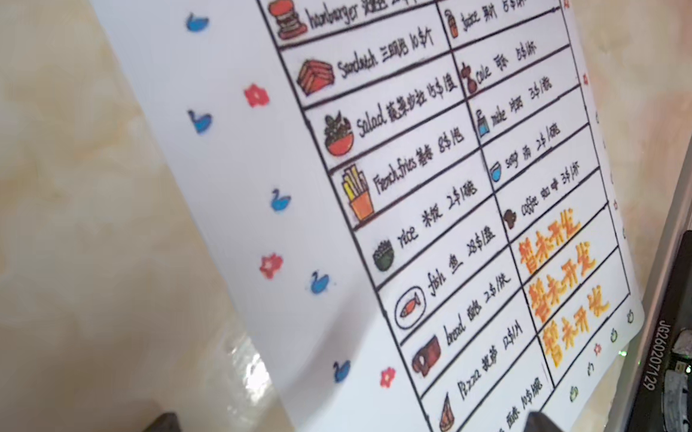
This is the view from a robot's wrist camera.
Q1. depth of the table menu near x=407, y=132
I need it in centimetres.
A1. I'd say 14.1 cm.

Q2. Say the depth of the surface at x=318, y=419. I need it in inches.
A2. 4.8 in, roughly.

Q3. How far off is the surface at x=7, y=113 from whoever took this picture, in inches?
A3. Its depth is about 3.2 in.

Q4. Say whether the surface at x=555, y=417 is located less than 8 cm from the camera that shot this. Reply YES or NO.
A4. NO.

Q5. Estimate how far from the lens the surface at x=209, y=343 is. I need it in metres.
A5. Around 0.104 m.

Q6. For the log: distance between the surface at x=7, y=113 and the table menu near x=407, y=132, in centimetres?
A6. Roughly 10.8 cm.

